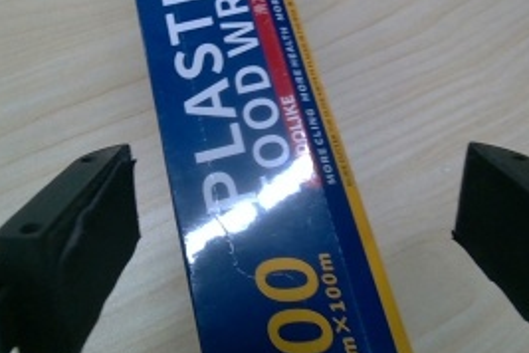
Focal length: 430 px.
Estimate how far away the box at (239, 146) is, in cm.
11.6
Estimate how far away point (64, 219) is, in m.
0.069
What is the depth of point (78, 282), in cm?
7.1
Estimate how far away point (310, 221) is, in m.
0.110
